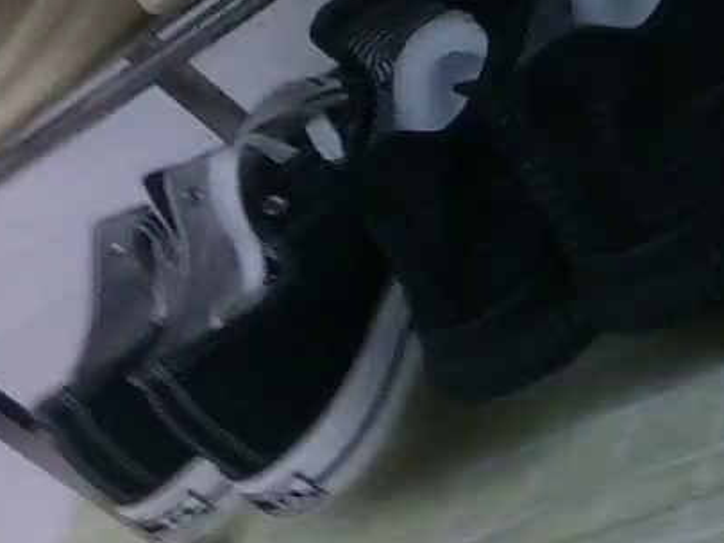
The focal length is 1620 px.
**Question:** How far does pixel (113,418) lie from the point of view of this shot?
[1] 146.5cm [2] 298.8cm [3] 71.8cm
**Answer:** [3]

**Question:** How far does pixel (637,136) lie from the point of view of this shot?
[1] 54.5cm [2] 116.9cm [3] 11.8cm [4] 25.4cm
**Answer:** [1]

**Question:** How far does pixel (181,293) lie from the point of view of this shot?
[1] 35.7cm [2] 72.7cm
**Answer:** [2]

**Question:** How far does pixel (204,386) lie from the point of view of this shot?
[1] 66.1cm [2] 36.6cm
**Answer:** [1]

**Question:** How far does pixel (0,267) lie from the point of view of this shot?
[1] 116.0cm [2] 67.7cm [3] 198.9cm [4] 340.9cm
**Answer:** [1]

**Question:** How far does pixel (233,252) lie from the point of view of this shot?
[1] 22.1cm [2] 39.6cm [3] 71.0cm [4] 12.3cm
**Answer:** [3]

